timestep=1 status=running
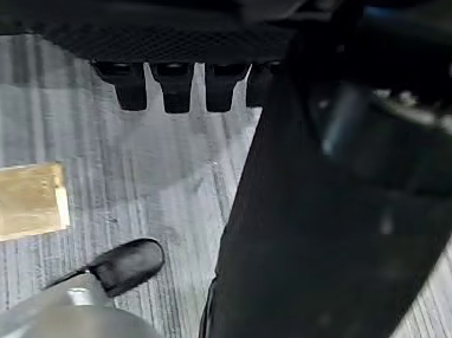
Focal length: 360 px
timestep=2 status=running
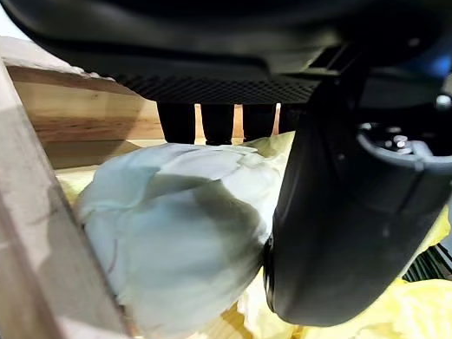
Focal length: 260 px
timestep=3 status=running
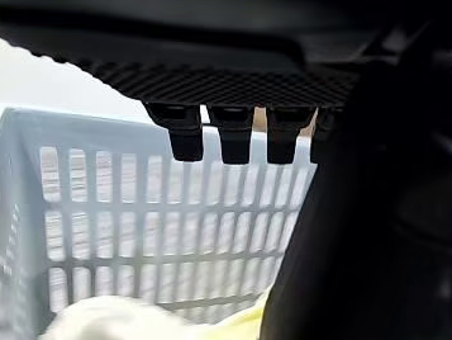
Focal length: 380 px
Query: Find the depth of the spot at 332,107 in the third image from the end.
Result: Approximately 1.9 in.
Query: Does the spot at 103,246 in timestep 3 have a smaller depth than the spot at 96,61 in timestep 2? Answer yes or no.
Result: No.
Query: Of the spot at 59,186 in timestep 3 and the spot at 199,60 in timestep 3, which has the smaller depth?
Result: The spot at 199,60 in timestep 3.
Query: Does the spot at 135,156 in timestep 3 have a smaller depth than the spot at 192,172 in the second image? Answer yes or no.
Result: No.
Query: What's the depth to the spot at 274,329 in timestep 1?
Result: Approximately 2.8 in.
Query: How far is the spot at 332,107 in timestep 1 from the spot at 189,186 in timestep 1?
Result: Approximately 24.6 in.
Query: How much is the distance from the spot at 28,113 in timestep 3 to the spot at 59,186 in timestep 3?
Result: Approximately 1.8 in.
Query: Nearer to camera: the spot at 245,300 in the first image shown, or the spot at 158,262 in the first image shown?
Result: The spot at 245,300 in the first image shown.
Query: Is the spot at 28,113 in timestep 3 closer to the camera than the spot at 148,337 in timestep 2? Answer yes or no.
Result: No.
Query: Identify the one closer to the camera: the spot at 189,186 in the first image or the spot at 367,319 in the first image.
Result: The spot at 367,319 in the first image.
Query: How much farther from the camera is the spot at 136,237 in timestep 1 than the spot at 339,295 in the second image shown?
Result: 22.0 in.
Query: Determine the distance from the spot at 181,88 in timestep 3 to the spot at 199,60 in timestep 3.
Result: Approximately 0.6 in.
